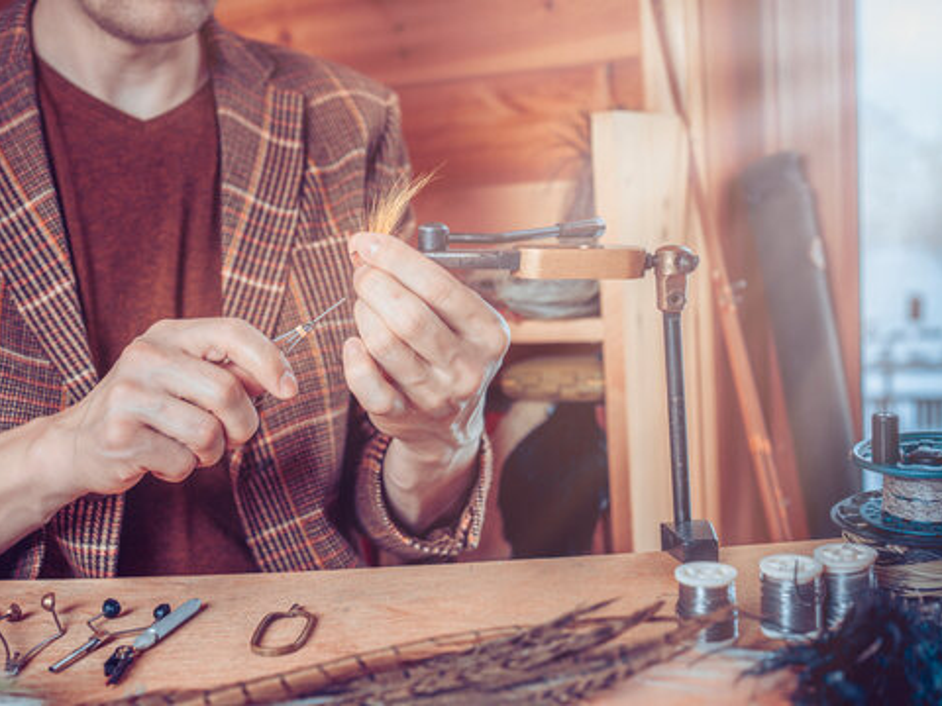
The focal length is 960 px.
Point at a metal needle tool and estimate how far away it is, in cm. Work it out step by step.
Position in the image: (297, 338)
Endpoints: (254, 404), (342, 297)
Apparent size = sqrt((342 - 254)**2 + (404 - 297)**2) = 139 px
Actual size ~ 10.0 cm
Depth = focal length * actual size / apparent size = 960 * 10.0 / 139 = 69.1 cm
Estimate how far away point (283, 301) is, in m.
0.89
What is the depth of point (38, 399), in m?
0.83
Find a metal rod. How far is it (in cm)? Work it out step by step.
Position in the image: (676, 418)
Endpoints: (672, 312), (681, 524)
Apparent size = sqrt((681 - 672)**2 + (524 - 312)**2) = 212 px
Actual size ~ 13.8 cm
Depth = focal length * actual size / apparent size = 960 * 13.8 / 212 = 62.5 cm
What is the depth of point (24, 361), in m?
0.83
